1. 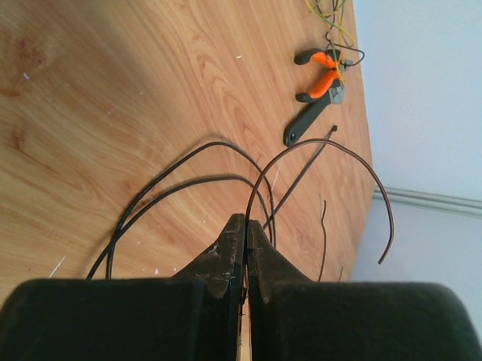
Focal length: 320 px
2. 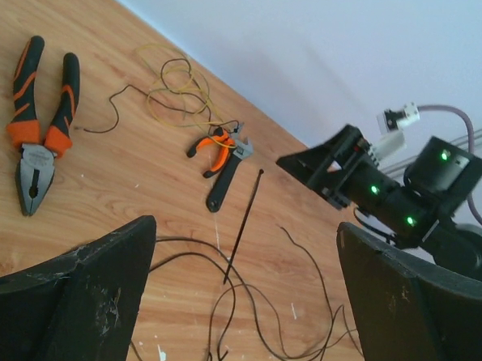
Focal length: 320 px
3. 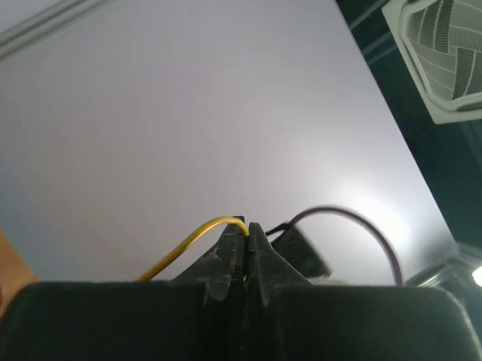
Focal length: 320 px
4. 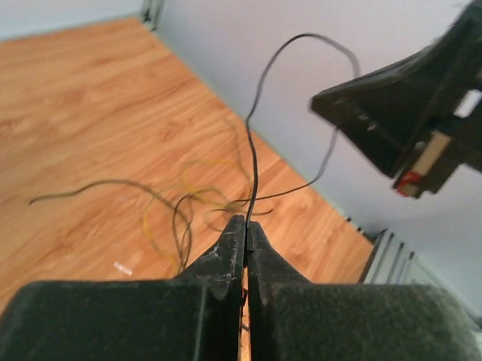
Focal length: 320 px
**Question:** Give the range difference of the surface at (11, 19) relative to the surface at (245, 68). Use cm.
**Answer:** -16.1 centimeters.

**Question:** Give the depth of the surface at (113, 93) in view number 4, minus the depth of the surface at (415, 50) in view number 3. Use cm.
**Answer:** -156.4 centimeters.

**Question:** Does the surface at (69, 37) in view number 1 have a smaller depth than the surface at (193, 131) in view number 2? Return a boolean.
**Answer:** True

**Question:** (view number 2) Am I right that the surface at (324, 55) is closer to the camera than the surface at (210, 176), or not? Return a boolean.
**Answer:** False

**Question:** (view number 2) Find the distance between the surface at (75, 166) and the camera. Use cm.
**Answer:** 33.8 centimeters.

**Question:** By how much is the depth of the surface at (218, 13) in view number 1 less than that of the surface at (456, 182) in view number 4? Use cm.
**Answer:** 32.6 centimeters.

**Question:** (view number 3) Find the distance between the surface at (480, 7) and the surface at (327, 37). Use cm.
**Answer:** 130.8 centimeters.

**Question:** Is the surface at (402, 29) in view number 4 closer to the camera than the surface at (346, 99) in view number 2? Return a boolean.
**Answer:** True

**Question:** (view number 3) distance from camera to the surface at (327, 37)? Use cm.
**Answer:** 79.9 centimeters.

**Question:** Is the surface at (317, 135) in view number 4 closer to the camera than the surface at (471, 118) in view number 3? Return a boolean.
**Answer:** True

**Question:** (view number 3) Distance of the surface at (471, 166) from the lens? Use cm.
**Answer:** 248.6 centimeters.

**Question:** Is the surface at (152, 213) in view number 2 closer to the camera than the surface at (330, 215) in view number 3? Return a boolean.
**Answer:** True

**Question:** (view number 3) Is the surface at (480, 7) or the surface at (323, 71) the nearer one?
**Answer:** The surface at (323, 71).

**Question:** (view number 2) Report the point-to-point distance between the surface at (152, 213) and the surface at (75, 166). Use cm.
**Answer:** 10.1 centimeters.

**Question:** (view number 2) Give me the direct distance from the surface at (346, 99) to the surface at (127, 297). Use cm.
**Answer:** 68.7 centimeters.

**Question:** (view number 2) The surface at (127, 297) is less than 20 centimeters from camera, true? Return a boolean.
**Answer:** True

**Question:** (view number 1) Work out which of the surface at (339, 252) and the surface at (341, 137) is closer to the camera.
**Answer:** The surface at (341, 137).

